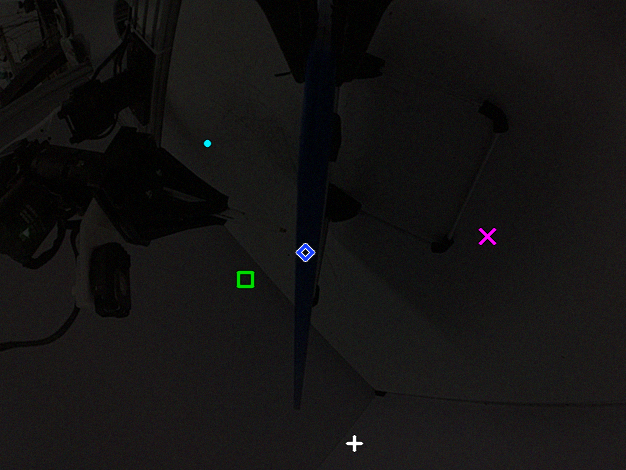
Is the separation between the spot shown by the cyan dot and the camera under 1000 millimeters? Yes.
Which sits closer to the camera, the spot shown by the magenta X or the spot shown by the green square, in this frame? spot shown by the magenta X
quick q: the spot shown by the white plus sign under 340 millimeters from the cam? No.
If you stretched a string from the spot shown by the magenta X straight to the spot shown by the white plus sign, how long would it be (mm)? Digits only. 569
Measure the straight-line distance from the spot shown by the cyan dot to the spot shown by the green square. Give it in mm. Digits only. 291
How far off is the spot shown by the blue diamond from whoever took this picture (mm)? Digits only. 88
